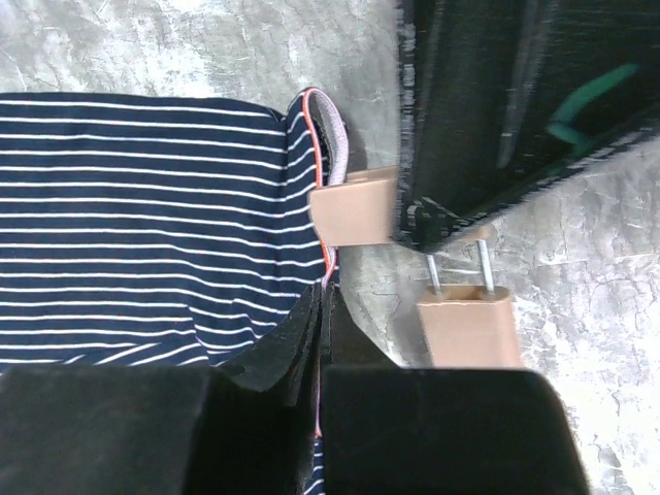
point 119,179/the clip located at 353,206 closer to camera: clip located at 353,206
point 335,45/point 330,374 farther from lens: point 335,45
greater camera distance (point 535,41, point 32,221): point 32,221
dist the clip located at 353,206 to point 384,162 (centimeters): 5.4
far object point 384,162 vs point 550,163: point 384,162
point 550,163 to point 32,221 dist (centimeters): 19.1
